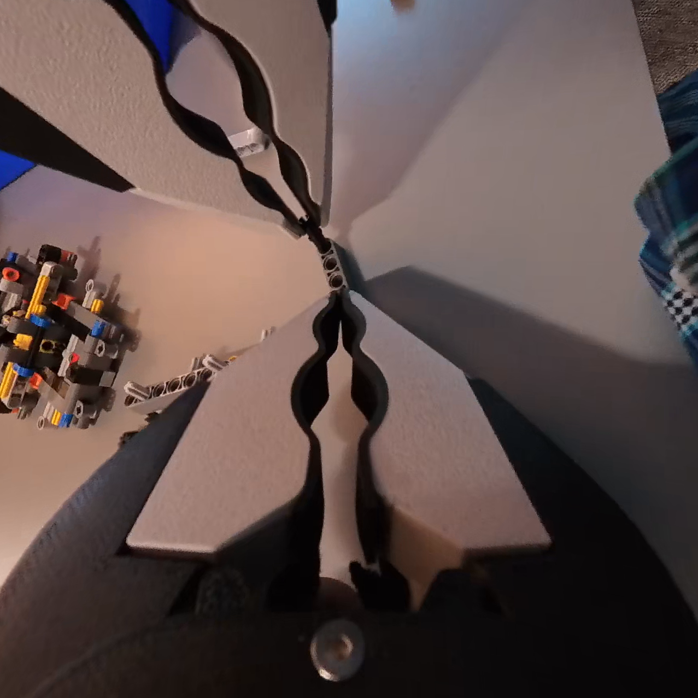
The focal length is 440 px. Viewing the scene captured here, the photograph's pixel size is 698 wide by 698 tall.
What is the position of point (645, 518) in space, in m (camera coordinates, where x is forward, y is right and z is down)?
(0.106, 0.070, 0.040)

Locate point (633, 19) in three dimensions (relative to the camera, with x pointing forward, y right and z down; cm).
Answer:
(13.3, 8.6, -10.0)

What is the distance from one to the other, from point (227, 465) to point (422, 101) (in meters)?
0.15

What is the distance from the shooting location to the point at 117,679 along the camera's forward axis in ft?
0.15

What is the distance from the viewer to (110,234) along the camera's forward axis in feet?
0.86

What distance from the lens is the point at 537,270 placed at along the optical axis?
0.13m

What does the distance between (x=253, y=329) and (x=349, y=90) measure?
0.11 metres

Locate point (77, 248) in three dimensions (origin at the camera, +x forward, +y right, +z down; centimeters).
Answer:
(28.0, -17.5, -6.5)

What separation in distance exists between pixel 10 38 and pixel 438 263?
0.387 feet

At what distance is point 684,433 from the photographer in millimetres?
106

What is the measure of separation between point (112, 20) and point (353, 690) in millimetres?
110

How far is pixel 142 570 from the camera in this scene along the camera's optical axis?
6.1 cm

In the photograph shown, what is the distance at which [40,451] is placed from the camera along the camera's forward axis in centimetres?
24.9

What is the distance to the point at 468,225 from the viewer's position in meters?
0.15

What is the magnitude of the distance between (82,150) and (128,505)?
0.242 ft

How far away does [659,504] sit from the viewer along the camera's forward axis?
0.10 metres

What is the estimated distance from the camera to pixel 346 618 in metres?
0.05
